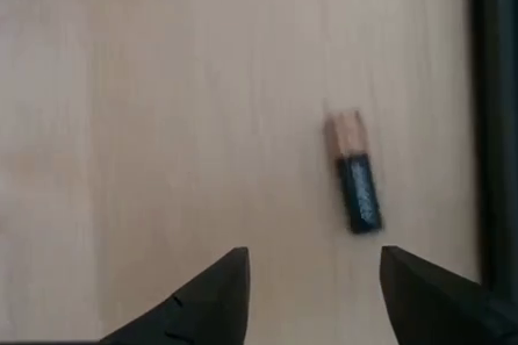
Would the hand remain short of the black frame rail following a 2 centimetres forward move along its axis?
Yes.

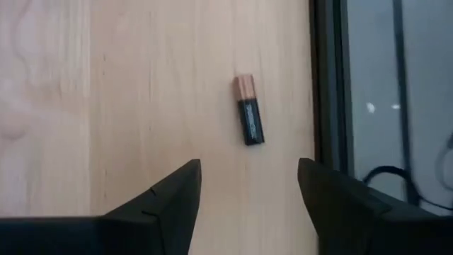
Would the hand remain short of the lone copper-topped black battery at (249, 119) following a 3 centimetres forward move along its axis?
Yes.

